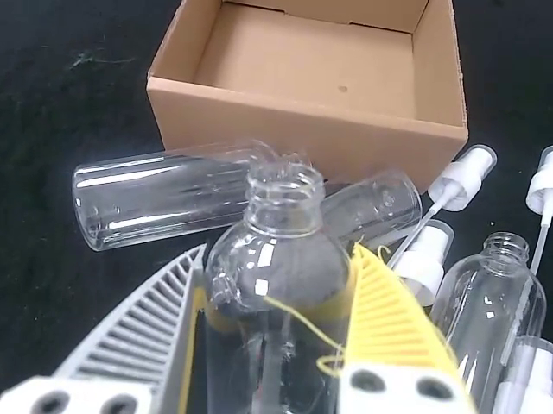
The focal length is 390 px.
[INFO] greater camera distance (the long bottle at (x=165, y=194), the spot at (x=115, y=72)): spot at (x=115, y=72)
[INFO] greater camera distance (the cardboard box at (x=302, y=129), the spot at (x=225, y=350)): cardboard box at (x=302, y=129)
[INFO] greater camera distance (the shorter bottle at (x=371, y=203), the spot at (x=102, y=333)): shorter bottle at (x=371, y=203)
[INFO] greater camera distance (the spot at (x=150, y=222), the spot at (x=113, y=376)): spot at (x=150, y=222)
